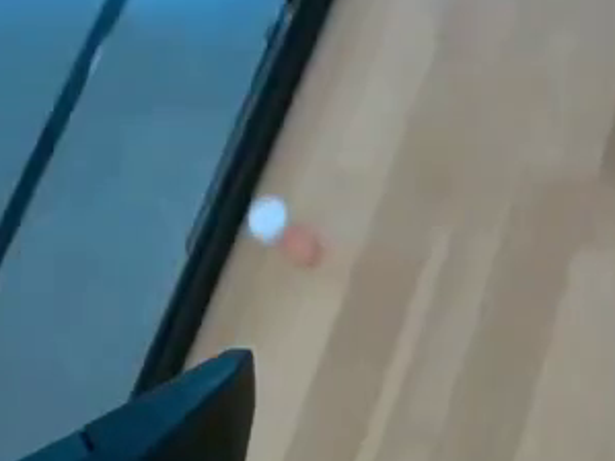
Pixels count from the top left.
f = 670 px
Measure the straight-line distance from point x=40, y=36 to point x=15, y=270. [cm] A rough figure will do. 73 centimetres.
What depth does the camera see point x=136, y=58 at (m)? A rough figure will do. 1.87 metres.
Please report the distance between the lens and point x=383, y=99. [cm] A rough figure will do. 50 centimetres.
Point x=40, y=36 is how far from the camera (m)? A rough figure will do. 2.06 metres.
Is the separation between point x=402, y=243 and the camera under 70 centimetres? Yes.
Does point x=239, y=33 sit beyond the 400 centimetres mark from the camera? No.
